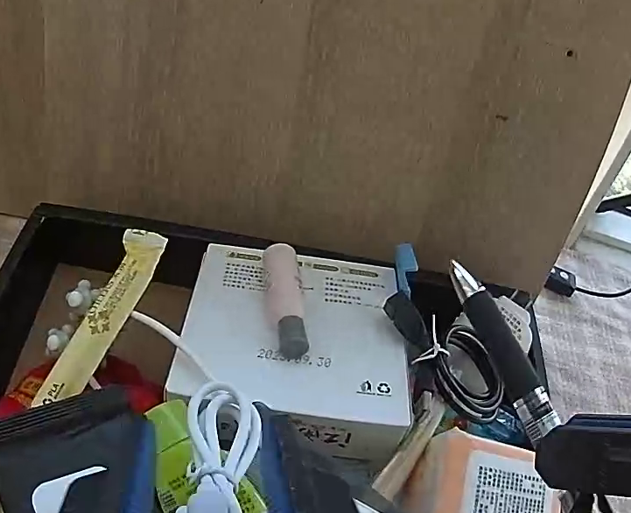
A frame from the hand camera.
[request] between the point at column 375, row 375 and the point at column 178, row 474 which is further from camera
[reply] point at column 375, row 375
[request] What's the straight distance from the point at column 345, row 441 over to the point at column 610, row 213 in millimetres?
[reply] 423
[request] The point at column 575, row 101 or the point at column 610, row 213, farther from camera?
[reply] point at column 610, row 213
[request] Estimate the camera's range to the point at column 345, row 441. Report lengths in millimetres.
[reply] 254
